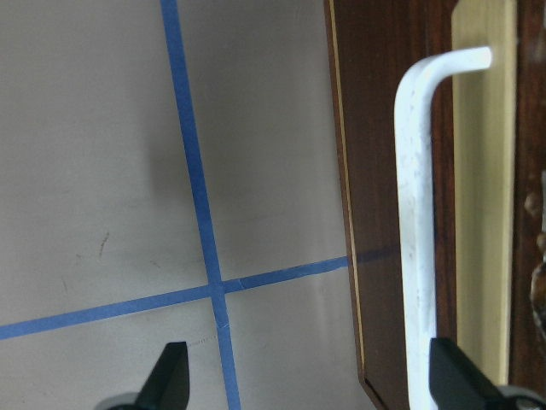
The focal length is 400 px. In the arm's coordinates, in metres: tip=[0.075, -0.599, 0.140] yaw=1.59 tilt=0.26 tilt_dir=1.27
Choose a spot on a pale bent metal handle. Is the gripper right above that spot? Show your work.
Pale bent metal handle: pixel (418, 85)
Spot straight below the gripper: (244, 247)
Gap right in the image ≈ 0.036 m
Gap up in the image ≈ 0.101 m
Image right, in the arm's axes = (cos(yaw), sin(yaw)) = (cos(1.59), sin(1.59)) = (-0.019, 1.000)
Image up, in the arm's axes = (-sin(yaw), cos(yaw)) = (-1.000, -0.019)
Move = gap right × image right + gap up × image up = 0.036 × (-0.019, 1.000) + 0.101 × (-1.000, -0.019) = (-0.102, 0.034) m
Target = tip + move = (0.075, -0.599) + (-0.102, 0.034) = (-0.027, -0.565) m
Distance to move = √((-0.102)² + 0.034²) = 0.108 m
Lined up (within 0.02 m)? 0.108 ≥ 0.02, so no
